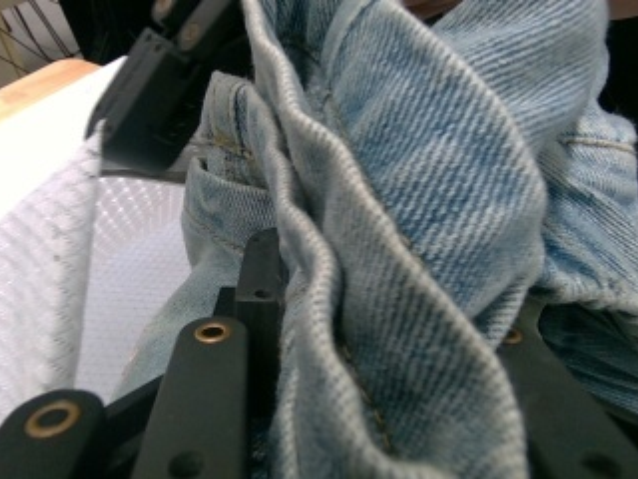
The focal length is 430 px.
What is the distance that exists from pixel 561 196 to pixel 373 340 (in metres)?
0.056

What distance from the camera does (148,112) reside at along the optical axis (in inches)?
4.75

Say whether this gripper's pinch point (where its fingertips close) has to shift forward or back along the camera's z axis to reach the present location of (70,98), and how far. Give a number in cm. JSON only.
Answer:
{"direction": "forward", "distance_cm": 30.6}

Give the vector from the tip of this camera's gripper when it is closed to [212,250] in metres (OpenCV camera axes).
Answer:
(-0.031, -0.004, 0.006)

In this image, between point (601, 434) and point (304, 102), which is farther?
point (304, 102)

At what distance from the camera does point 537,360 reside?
7.4 cm

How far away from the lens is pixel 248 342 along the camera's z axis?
0.074 meters

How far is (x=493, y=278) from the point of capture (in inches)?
2.68

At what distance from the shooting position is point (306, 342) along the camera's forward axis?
0.222ft

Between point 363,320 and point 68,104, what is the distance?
0.454 metres

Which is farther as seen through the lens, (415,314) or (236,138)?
(236,138)

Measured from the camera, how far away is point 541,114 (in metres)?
0.074

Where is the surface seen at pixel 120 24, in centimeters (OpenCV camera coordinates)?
(-56.6, -61.2, 118.8)

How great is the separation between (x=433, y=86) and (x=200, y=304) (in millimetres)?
77

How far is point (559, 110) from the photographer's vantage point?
0.075 m

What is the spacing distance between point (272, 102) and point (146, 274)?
0.232 metres

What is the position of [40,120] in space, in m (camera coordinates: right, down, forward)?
(-0.267, -0.114, 0.393)

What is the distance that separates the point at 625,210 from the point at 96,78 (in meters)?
0.495

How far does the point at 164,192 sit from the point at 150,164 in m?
0.221

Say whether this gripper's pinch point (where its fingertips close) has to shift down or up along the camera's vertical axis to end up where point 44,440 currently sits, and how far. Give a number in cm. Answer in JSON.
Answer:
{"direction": "down", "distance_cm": 1.9}

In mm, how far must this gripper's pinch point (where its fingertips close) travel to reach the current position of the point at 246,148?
37

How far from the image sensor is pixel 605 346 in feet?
0.341

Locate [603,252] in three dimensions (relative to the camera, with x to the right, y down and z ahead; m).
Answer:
(0.058, 0.003, 0.092)

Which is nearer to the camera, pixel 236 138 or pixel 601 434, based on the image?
pixel 601 434

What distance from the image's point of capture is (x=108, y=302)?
269 millimetres
